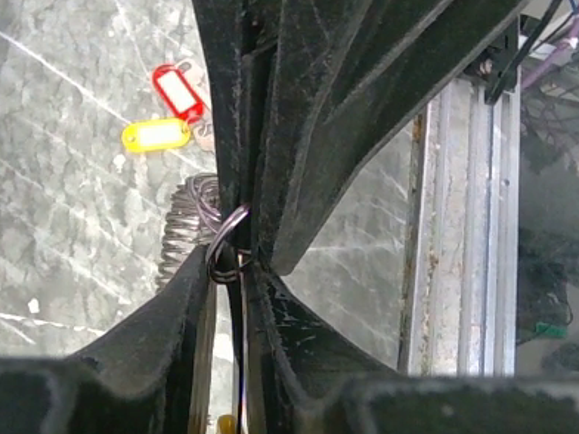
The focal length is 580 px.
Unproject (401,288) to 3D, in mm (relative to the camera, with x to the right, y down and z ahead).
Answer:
(82, 53, 444)

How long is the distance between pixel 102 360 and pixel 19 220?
0.325 metres

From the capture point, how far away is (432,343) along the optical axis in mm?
443

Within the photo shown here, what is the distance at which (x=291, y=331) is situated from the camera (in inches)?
3.65

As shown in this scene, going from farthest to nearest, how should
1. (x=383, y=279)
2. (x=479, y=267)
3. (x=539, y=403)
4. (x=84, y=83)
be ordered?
(x=479, y=267), (x=383, y=279), (x=84, y=83), (x=539, y=403)

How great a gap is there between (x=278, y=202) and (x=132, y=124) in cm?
31.9

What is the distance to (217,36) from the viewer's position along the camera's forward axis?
0.092 m

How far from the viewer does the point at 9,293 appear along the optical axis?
35.0cm

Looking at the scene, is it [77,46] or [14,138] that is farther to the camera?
[77,46]

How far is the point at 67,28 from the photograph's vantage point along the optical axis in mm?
398

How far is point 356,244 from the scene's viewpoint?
1.442ft

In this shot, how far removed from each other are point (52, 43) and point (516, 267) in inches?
15.56

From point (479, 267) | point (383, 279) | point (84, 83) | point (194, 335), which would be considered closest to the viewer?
point (194, 335)

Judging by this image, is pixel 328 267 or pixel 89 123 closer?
pixel 89 123

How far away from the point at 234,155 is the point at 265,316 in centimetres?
2.9

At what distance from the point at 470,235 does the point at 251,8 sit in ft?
1.366

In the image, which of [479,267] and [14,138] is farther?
[479,267]

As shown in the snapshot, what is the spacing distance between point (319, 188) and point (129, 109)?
1.053 ft

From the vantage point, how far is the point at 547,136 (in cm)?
53.5

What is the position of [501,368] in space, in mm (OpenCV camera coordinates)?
(159, 114, 458)

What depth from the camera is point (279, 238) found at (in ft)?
0.366

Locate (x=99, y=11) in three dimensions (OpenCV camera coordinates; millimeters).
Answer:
(-140, -152, 410)

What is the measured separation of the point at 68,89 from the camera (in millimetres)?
390
